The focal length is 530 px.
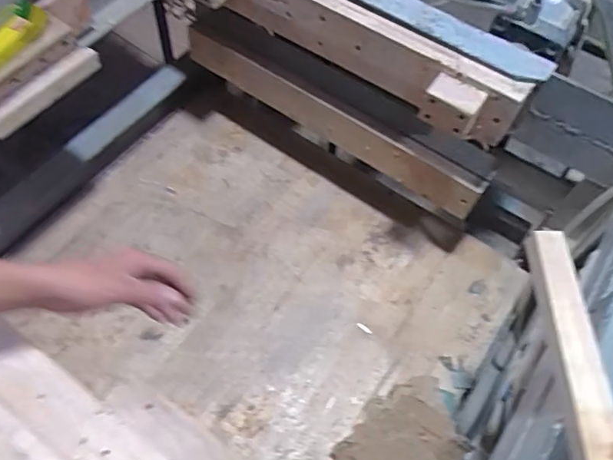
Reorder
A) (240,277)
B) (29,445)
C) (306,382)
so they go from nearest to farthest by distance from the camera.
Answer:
(29,445) → (306,382) → (240,277)

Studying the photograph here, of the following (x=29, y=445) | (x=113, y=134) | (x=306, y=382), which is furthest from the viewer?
(x=113, y=134)

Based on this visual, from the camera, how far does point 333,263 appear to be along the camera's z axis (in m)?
1.076

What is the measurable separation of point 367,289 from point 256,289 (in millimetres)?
220

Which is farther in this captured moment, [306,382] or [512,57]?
[306,382]

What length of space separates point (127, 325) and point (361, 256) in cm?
48.1

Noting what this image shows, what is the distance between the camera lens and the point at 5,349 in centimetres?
51.5

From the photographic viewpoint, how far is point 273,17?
36.53 inches

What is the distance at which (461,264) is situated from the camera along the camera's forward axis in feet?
3.612

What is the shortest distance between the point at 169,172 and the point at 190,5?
3.251 feet

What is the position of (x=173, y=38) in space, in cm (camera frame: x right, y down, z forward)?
(-52.5, -75.6, 209.4)

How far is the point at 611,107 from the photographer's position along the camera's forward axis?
82.3 cm

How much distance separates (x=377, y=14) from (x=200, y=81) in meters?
0.595

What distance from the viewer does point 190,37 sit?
114.9 centimetres

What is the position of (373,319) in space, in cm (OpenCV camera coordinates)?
(12.7, 17.1, 102.1)

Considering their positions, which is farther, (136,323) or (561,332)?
(136,323)

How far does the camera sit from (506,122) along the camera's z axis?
0.781 m

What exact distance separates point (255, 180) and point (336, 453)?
598 mm

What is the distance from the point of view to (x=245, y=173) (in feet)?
3.969

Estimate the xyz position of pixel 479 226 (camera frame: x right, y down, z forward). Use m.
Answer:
(0.530, -0.011, 1.663)

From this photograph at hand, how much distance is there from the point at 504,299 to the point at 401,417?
35.2 cm

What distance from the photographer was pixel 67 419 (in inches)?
19.29

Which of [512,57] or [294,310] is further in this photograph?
[294,310]
